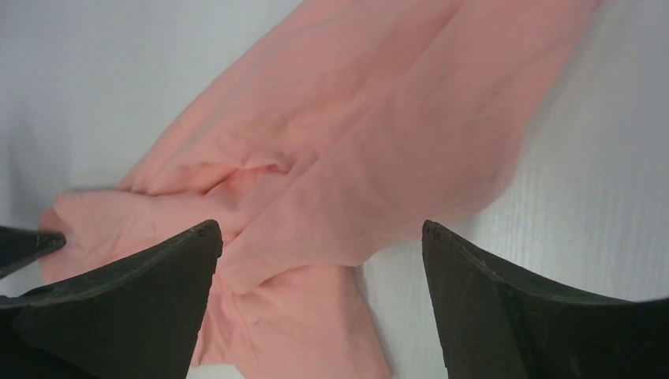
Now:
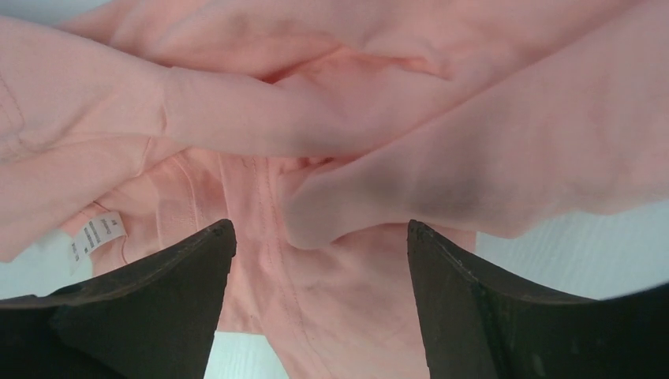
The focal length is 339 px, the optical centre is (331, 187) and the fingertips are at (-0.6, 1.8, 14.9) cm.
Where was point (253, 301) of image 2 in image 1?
[222, 339]
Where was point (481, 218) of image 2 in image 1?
[346, 252]
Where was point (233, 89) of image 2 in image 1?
[181, 202]
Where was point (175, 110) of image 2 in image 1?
[157, 221]
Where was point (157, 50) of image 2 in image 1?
[152, 189]
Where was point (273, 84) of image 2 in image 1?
[206, 193]
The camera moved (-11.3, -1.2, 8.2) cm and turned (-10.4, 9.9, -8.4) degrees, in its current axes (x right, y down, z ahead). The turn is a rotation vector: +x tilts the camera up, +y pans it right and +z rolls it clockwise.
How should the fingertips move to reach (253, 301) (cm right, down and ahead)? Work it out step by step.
Same point in image 1: (222, 339)
Lens distortion: small
Corrected for the turn = (222, 339) rotated by (10.4, -9.9, 8.4) degrees = (144, 257)
Shift in x = 144 - 253 = -109 px
Pixels from centre = 144 - 331 = -187 px
Depth = (focal length × move right - pixels from centre × move ahead) / shift = (339 × (-11.3) - (-187) × 8.2) / (-109) = (-3830.7 - (-1533.4)) / (-109) = -2297.3 / (-109) = 21.1 cm
Right of the camera = (x - centre x) × depth / focal length = (253 - 331) × 21.1 / 339 = -4.9 cm
Down from the camera = (y - centre y) × depth / focal length = (301 - 187) × 21.1 / 339 = 7.1 cm
Offset = (right, down, depth) - fingertips = (-4.9, 7.1, 21.1) - (-0.6, 1.8, 14.9) = (-4.3, 5.3, 6.2) cm
Would closing now pinch that exact spot? no
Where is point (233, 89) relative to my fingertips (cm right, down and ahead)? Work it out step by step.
Same point in image 1: (181, 202)
Lens distortion: small
Corrected for the turn = (181, 202) rotated by (10.4, -9.9, 8.4) degrees = (105, 109)
Shift in x = 105 - 233 = -128 px
Pixels from centre = 105 - 331 = -226 px
Depth = (focal length × move right - pixels from centre × move ahead) / shift = (339 × (-11.3) - (-226) × 8.2) / (-128) = (-3830.7 - (-1853.2)) / (-128) = -1977.5 / (-128) = 15.4 cm
Right of the camera = (x - centre x) × depth / focal length = (233 - 331) × 15.4 / 339 = -4.5 cm
Down from the camera = (y - centre y) × depth / focal length = (89 - 187) × 15.4 / 339 = -4.5 cm
Offset = (right, down, depth) - fingertips = (-4.5, -4.5, 15.4) - (-0.6, 1.8, 14.9) = (-3.9, -6.3, 0.5) cm
Would closing now pinch that exact spot? no
